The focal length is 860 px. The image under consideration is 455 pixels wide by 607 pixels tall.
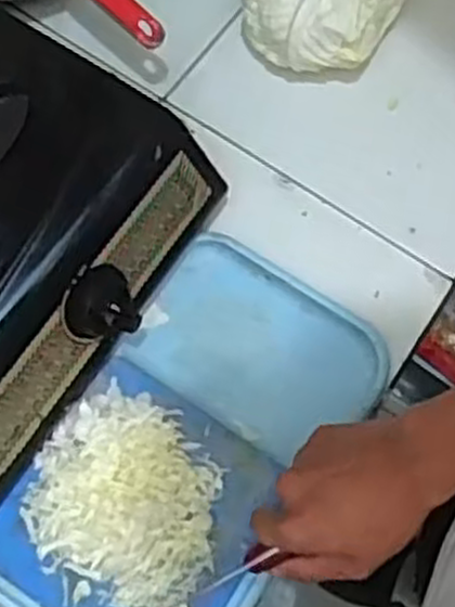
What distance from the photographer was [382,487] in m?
0.527

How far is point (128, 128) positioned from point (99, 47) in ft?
0.663

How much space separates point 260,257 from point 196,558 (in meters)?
0.233

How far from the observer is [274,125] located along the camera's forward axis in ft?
2.476

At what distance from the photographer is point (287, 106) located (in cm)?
76.2

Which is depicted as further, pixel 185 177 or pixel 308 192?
pixel 308 192

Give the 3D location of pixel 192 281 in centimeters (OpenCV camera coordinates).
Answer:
(-2.8, -1.9, 70.7)

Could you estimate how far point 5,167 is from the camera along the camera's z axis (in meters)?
0.615

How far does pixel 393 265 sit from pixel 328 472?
0.232 m

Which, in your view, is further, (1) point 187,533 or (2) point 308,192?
(2) point 308,192

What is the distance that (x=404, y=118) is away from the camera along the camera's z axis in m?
0.760

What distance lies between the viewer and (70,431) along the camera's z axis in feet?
2.109

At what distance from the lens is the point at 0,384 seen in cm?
59.8

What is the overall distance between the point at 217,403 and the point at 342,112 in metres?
0.284

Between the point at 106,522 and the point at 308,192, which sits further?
the point at 308,192

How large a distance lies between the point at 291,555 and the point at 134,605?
0.121m

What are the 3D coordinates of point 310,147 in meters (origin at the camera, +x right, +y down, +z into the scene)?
(0.073, -0.138, 0.750)

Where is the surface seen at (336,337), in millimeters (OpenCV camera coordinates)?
(87, 27, 687)

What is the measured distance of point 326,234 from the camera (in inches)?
28.58

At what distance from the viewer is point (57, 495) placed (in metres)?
0.633

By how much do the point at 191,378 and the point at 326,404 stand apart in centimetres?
10.7
